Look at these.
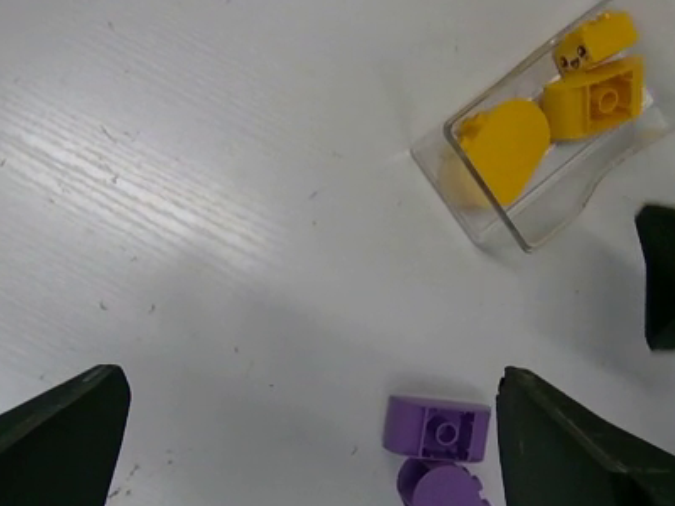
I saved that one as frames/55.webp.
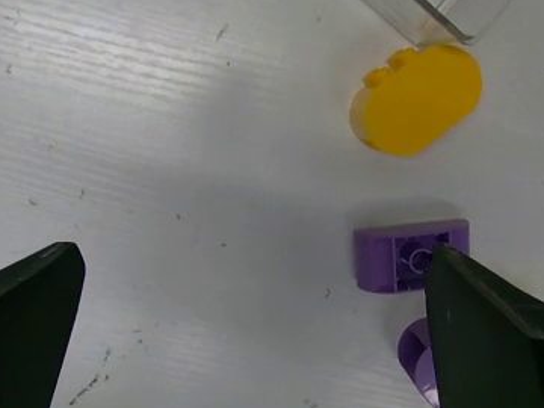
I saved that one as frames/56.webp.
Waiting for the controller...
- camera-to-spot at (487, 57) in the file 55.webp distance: 40 centimetres.
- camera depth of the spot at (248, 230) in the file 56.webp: 32 centimetres.
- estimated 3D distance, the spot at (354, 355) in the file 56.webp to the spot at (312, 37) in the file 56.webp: 18 centimetres.
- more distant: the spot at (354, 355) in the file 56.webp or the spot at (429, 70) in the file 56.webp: The spot at (354, 355) in the file 56.webp.
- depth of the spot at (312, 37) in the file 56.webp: 31 centimetres.
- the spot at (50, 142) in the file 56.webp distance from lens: 30 centimetres.
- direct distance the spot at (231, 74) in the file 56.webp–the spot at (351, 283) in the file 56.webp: 13 centimetres.
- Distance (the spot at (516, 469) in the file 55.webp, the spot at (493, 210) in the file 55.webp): 23 centimetres.
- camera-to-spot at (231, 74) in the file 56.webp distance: 31 centimetres.
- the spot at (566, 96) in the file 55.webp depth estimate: 39 centimetres.
